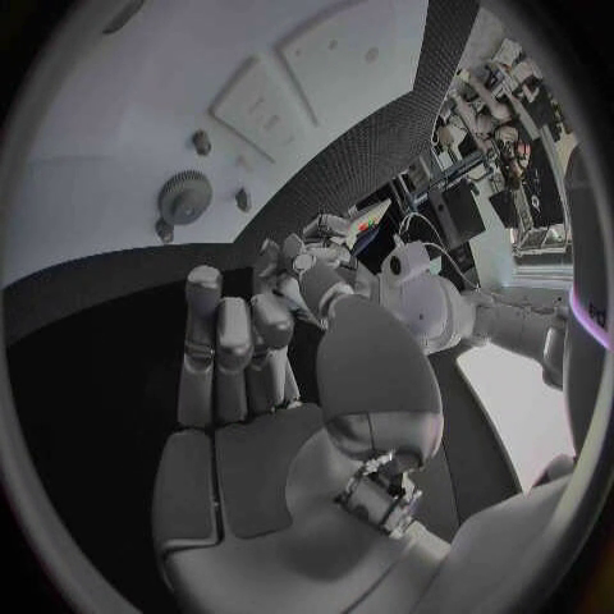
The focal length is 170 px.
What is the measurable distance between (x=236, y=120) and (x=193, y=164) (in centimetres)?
5.4

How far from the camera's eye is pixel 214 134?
11.4 centimetres

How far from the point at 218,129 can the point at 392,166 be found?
485 millimetres

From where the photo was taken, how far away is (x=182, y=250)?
9.44 inches

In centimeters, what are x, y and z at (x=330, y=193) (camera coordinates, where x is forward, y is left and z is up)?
(38.9, -7.1, 22.6)

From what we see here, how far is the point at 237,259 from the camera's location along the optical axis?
1.411ft

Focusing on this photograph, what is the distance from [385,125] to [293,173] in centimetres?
18.5

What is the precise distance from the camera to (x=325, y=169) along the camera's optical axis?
11.10 inches

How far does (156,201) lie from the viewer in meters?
0.128

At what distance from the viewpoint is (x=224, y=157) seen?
0.145m

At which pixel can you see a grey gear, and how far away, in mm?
(187,196), 138 mm

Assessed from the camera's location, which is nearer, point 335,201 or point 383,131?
point 383,131

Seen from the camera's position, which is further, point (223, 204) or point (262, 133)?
point (223, 204)

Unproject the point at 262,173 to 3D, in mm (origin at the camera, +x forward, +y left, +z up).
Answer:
(204, 54, 146)

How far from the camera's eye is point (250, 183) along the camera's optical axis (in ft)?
0.681

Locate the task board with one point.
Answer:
[115, 117]

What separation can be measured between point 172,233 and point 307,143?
19.7 centimetres

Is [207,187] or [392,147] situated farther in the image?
[392,147]

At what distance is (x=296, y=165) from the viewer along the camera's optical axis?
227mm
